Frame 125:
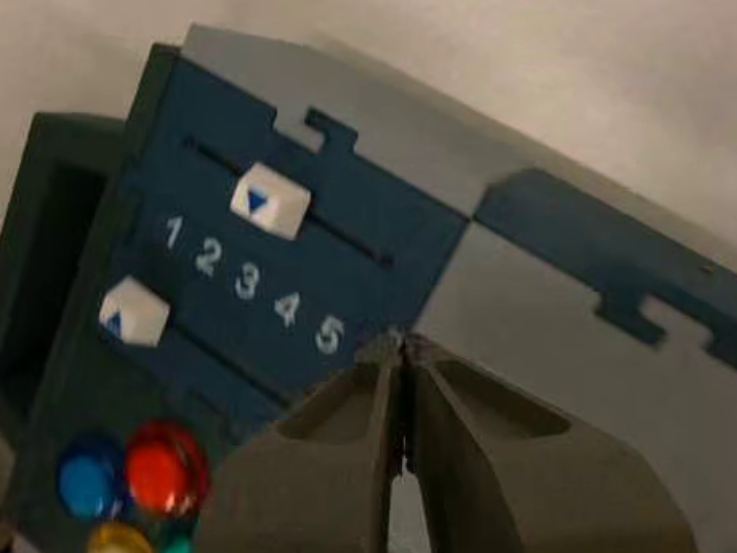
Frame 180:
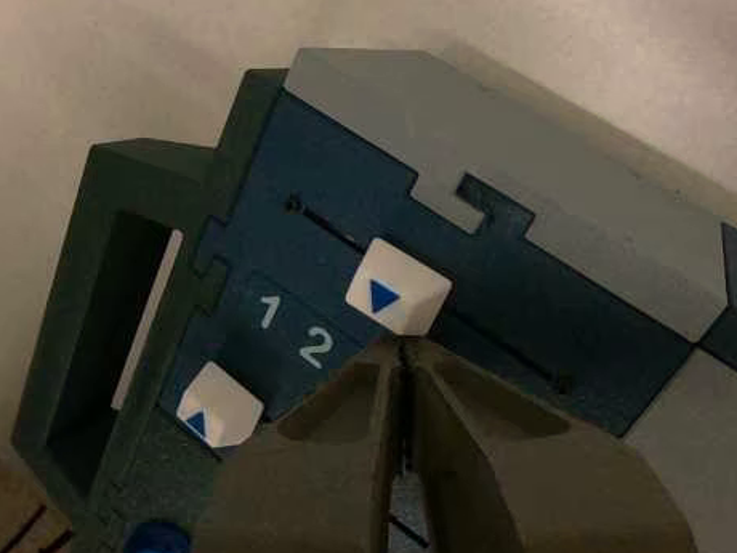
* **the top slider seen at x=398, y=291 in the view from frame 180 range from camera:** 5.6 inches
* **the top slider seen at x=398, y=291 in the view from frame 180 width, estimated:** 0.8 inches
